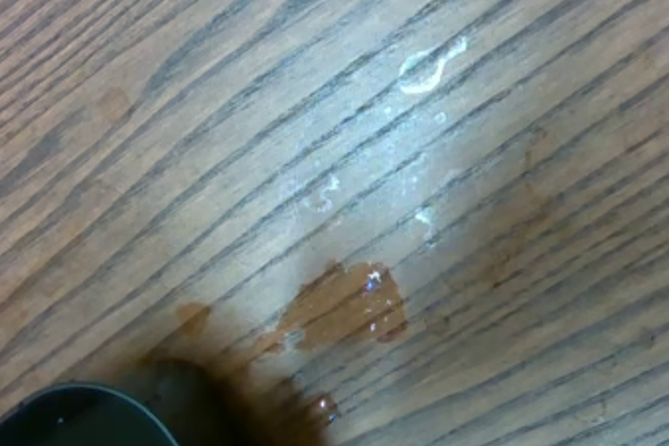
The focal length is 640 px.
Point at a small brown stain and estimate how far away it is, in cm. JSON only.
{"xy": [344, 308], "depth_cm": 18.3}
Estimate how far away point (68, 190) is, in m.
0.19
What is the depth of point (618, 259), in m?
0.17
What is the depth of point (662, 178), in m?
0.17
